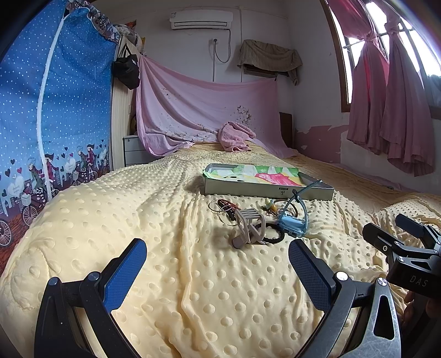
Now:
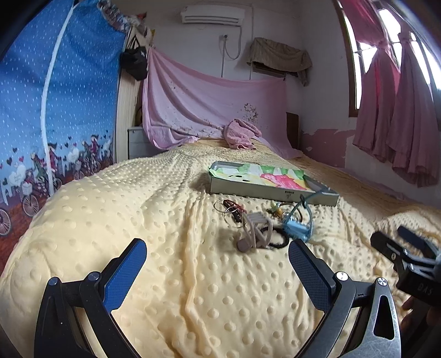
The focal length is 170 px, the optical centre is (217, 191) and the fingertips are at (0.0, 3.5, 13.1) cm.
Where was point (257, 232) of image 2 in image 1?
[252, 229]
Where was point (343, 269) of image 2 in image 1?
[340, 261]
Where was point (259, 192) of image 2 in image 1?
[253, 190]
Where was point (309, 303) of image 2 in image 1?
[307, 296]
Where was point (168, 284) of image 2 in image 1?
[164, 281]
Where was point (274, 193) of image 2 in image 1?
[269, 191]
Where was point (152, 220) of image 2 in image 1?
[147, 221]
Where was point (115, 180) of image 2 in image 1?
[111, 185]
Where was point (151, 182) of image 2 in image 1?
[147, 187]
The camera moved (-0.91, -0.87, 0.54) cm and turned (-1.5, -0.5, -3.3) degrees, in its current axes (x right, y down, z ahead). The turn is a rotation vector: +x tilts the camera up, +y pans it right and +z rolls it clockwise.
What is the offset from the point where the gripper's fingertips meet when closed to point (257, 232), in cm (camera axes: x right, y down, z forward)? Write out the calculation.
In image 1: (252, 229)
Lens distortion: small
With the camera's turn undone = (252, 229) rotated by (1.5, 0.5, 3.3) degrees = (251, 226)
Disparity in x = 251 - 257 = -6 px, too small to triangulate
Depth by eye ~ 22.7 cm
Right of the camera ~ 5.5 cm
Down from the camera ~ 5.7 cm
Offset = (right, down, depth) - fingertips = (5.5, 5.7, 22.7) - (0.0, 3.5, 13.1) = (5.5, 2.2, 9.6) cm
Would the fingertips close on that exact spot? no
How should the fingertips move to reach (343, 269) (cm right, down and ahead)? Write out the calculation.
In image 1: (340, 261)
Lens distortion: too large to triangulate
Depth by eye ~ 16.9 cm
Right of the camera ~ 17.3 cm
Down from the camera ~ 10.8 cm
Offset = (right, down, depth) - fingertips = (17.3, 10.8, 16.9) - (0.0, 3.5, 13.1) = (17.3, 7.3, 3.8) cm
Would the fingertips close on that exact spot? no
